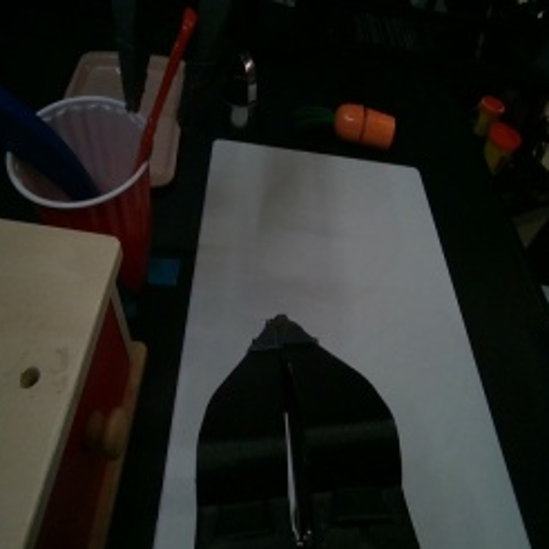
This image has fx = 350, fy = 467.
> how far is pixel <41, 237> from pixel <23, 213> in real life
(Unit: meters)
0.17
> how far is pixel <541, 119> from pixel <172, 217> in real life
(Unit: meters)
0.79
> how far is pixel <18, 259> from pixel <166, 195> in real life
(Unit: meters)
0.18
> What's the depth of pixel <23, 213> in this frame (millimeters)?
329
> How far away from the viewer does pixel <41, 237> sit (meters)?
0.20
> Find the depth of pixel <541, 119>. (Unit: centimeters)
73
